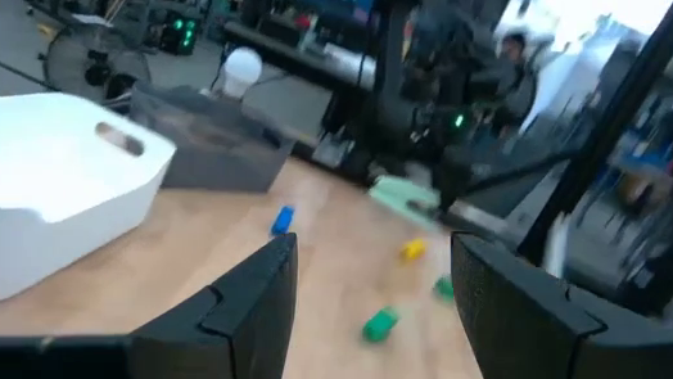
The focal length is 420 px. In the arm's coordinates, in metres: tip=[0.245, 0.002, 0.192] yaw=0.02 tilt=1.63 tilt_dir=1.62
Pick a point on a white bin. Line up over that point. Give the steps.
White bin: pixel (35, 190)
Where the gripper would land: below the picture
Error right in the picture ≈ -0.236 m
Error up in the picture ≈ 0.263 m
Picture right, in the arm's axes = (cos(yaw), sin(yaw)) = (cos(0.02), sin(0.02)) = (1.000, 0.020)
Picture up, in the arm's axes = (-sin(yaw), cos(yaw)) = (-0.020, 1.000)
Move = error right · picture right + error up · picture up = -0.236 · (1.000, 0.020) + 0.263 · (-0.020, 1.000) = (-0.241, 0.258) m
New position = tip + move = (0.245, 0.002) + (-0.241, 0.258) = (0.004, 0.260) m
Length of the move = √((-0.241)² + 0.258²) = 0.353 m
Lined up before the move (within 0.02 m)? 0.353 ≥ 0.02, so no
